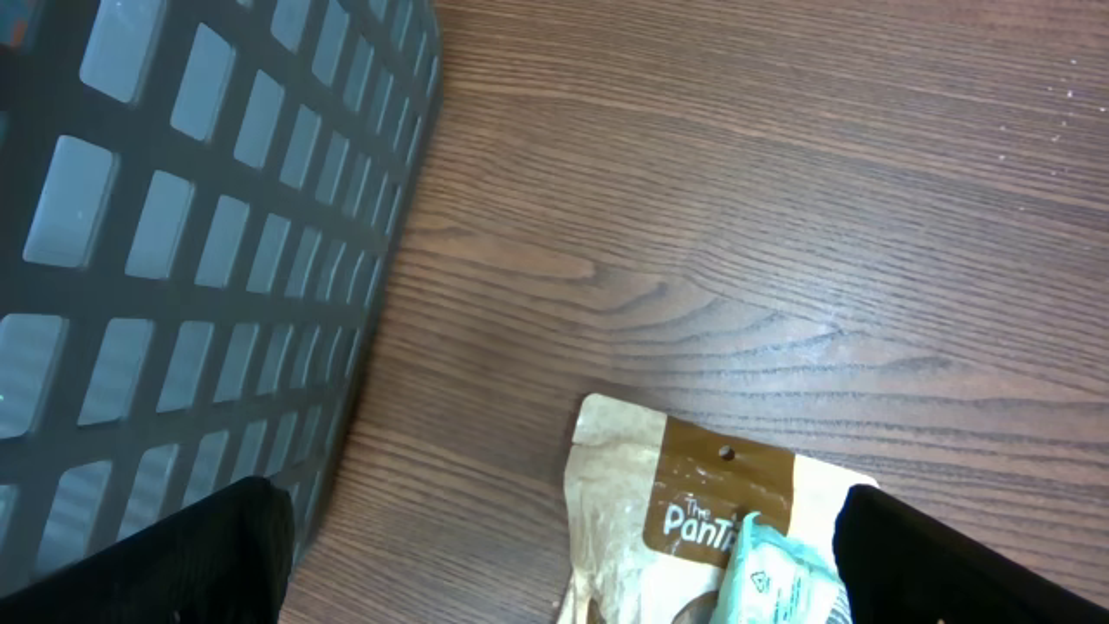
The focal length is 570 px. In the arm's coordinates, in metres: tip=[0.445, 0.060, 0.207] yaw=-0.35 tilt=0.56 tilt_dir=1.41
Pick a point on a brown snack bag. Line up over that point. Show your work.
Brown snack bag: at (667, 479)
Where the gripper would land: (598, 415)
Offset right in the image ≈ 0.034 m
Offset up in the image ≈ -0.029 m
Image right, in the arm's axes = (cos(yaw), sin(yaw)) = (cos(-0.35), sin(-0.35)) = (0.939, -0.343)
Image up, in the arm's axes = (-sin(yaw), cos(yaw)) = (0.343, 0.939)
Move = offset right × image right + offset up × image up = 0.034 × (0.939, -0.343) + (-0.029) × (0.343, 0.939) = (0.022, -0.039) m
Target = tip + move = (0.445, 0.060) + (0.022, -0.039) = (0.467, 0.021) m
Length of the move = √(0.022² + (-0.039)²) = 0.045 m
Lined up before moving (within 0.02 m)? 0.045 ≥ 0.02, so no
